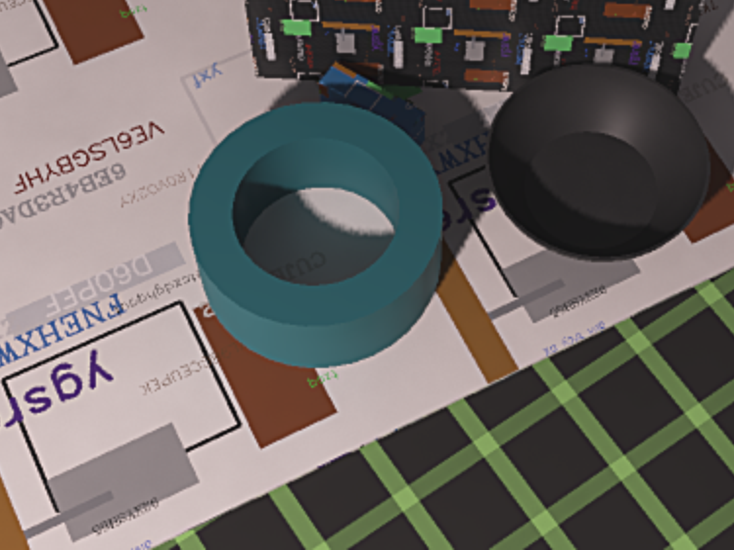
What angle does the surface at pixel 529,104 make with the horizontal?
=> 61°
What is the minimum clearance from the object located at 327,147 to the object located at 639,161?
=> 2.5 centimetres
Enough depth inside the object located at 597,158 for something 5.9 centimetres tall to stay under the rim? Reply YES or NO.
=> NO
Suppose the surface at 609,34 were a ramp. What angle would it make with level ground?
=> 90°
